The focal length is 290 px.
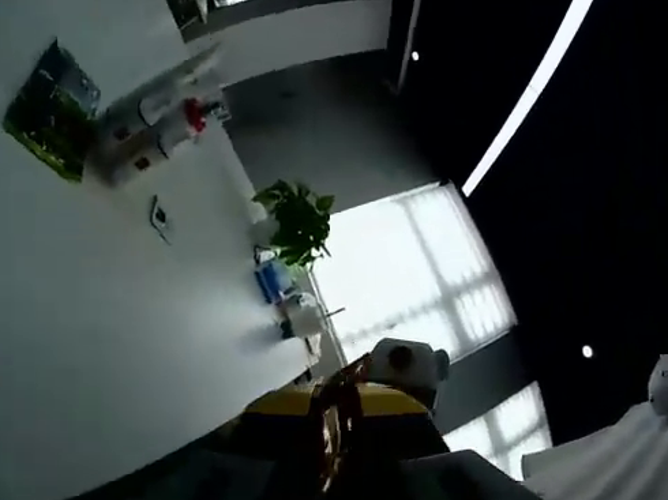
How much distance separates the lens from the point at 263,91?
300.5 cm

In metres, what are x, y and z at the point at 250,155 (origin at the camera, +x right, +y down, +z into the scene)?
(-0.860, -0.967, 2.768)

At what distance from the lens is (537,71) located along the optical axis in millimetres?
1124

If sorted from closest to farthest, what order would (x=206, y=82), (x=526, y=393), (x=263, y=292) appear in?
1. (x=206, y=82)
2. (x=263, y=292)
3. (x=526, y=393)

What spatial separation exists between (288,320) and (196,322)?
2.050 ft

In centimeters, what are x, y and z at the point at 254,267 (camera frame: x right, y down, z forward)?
(-27.5, 6.1, 97.0)

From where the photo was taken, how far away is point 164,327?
289 mm

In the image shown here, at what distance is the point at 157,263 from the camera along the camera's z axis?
324 mm

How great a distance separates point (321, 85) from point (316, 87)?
0.071 metres

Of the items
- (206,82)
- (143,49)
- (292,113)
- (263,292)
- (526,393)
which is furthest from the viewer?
(292,113)

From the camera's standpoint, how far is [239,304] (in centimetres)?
63.5

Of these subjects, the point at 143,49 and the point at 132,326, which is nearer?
the point at 132,326

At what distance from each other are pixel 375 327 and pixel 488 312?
1.121m

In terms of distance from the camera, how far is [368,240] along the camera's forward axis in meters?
2.630

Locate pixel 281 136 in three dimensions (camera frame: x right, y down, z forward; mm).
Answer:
(-551, -1192, 2841)

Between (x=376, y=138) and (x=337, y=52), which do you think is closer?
(x=337, y=52)

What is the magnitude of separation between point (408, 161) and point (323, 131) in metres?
0.944

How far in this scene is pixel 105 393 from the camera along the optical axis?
0.151 metres

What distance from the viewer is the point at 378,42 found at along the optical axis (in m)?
2.425

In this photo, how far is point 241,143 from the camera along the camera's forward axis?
2804 millimetres

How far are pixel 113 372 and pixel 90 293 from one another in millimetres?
70

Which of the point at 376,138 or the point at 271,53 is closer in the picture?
the point at 271,53

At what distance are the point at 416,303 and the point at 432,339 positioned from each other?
36.6 centimetres
